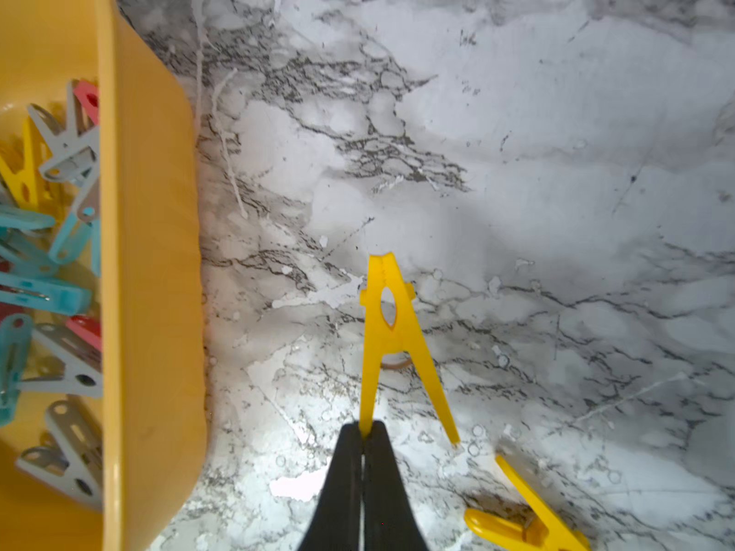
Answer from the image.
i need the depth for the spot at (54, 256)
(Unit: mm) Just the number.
158
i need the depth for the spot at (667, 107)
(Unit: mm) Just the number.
144
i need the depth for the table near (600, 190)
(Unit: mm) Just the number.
145
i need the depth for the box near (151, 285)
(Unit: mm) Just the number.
112
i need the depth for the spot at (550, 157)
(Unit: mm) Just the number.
148
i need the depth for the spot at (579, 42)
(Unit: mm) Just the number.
150
